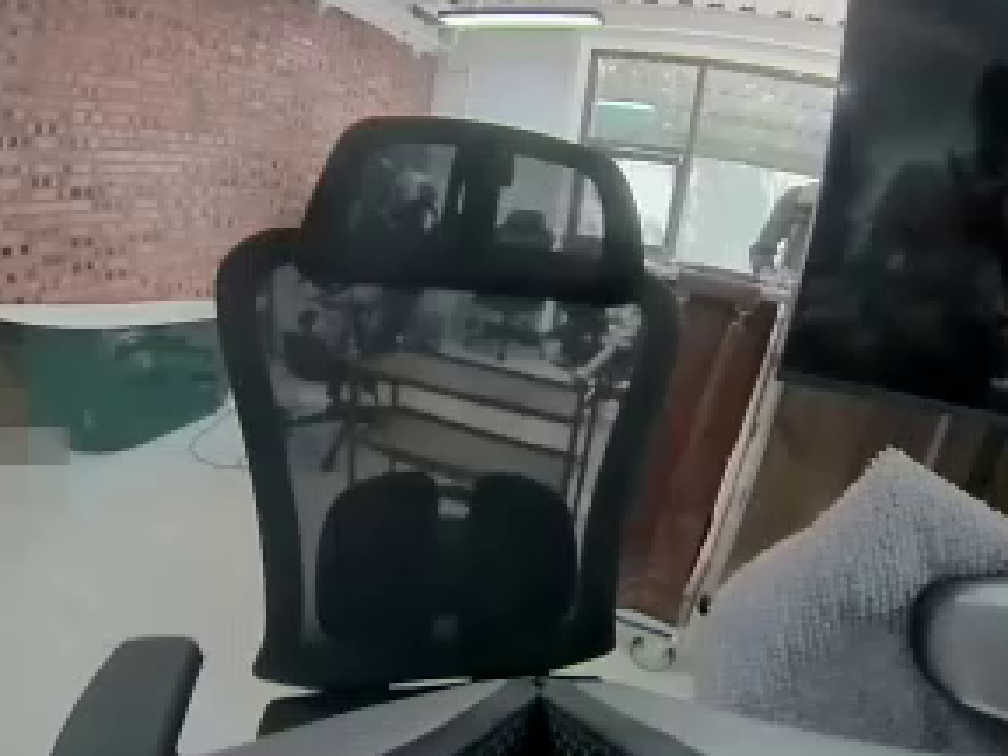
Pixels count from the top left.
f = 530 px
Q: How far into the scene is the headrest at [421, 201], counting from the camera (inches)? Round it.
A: That's 18 inches.
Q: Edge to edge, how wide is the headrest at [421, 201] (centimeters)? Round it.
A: 16 centimeters or so.
